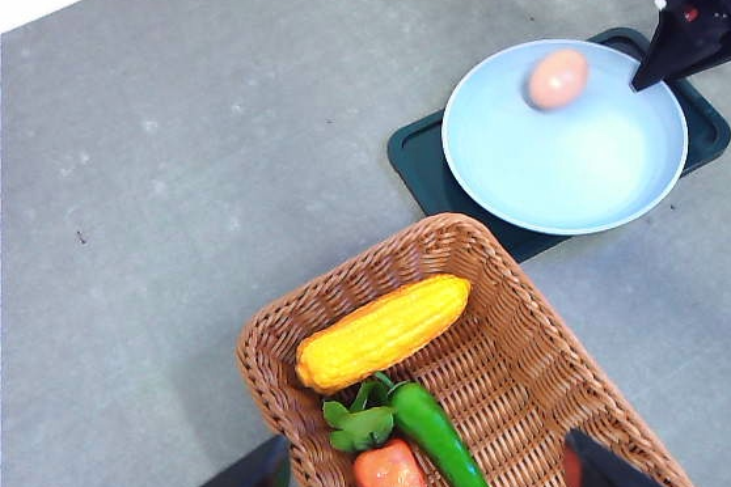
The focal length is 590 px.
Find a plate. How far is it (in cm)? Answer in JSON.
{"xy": [583, 166], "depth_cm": 52.2}
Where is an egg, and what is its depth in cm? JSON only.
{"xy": [557, 83], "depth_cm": 52.5}
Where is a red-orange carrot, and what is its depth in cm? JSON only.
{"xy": [388, 474], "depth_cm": 37.5}
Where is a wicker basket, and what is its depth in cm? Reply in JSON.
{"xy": [511, 373], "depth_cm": 43.9}
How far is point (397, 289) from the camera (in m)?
0.435
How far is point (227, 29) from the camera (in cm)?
61.5
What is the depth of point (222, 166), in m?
0.544
